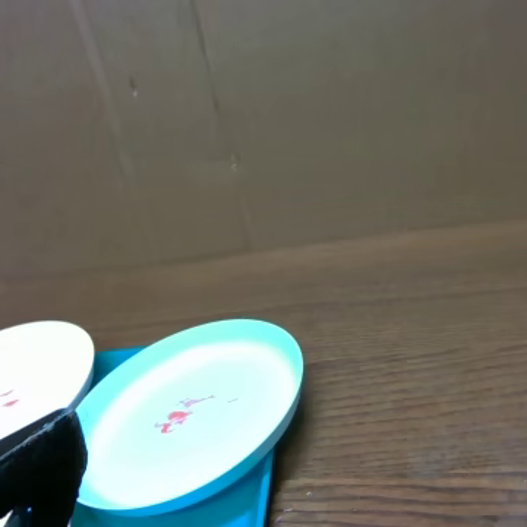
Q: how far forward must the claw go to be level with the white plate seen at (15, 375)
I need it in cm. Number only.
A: 28
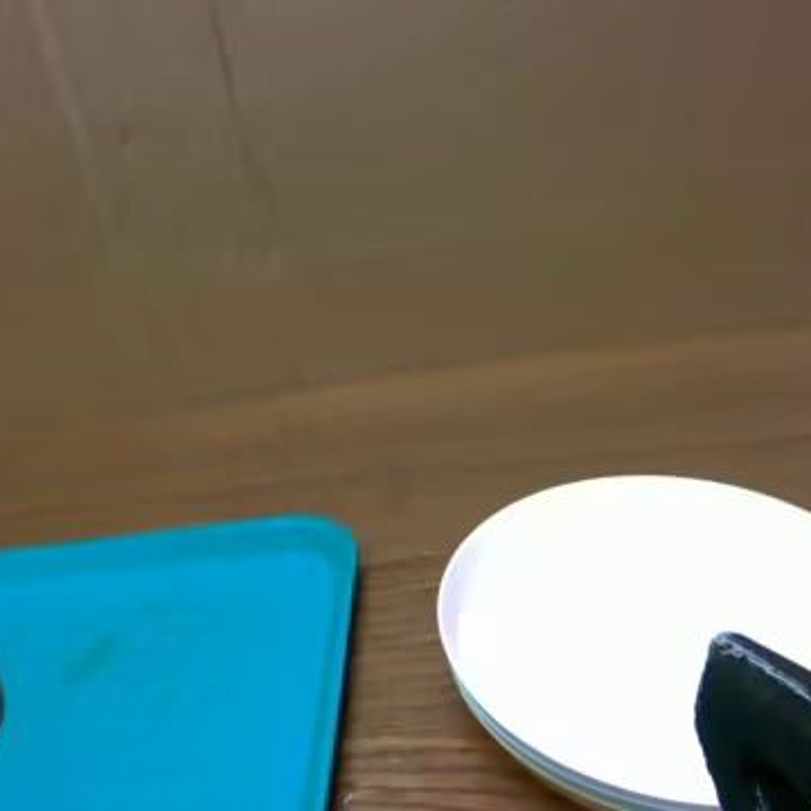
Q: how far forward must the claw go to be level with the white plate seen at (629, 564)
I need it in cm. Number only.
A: 22
